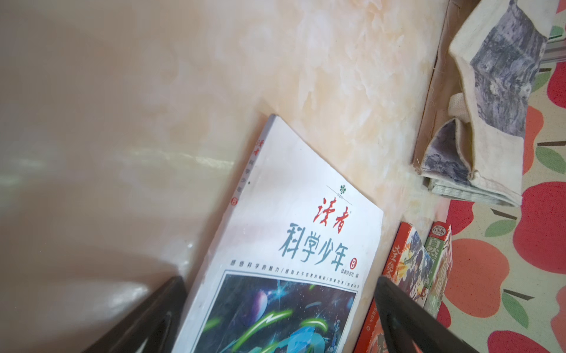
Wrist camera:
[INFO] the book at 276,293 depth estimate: 138 millimetres
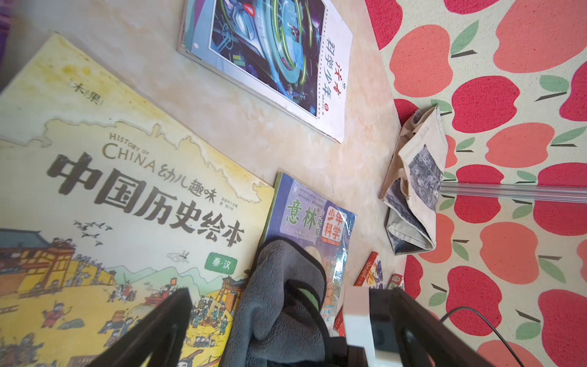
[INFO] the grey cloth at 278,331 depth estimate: 189 millimetres
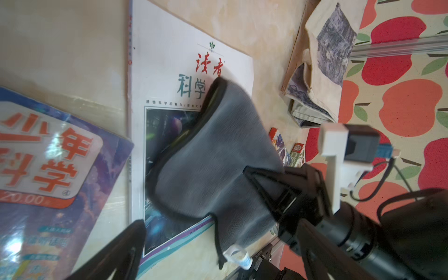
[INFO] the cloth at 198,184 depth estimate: 198 millimetres
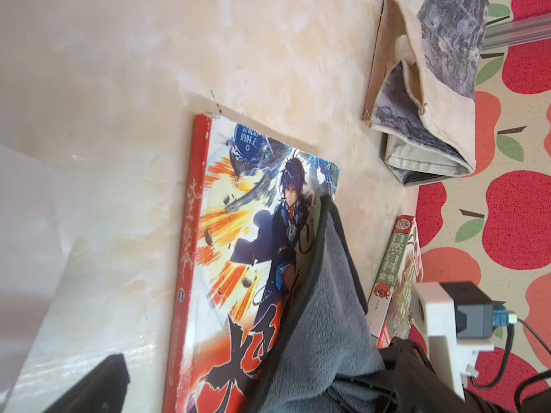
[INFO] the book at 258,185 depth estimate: 189 millimetres
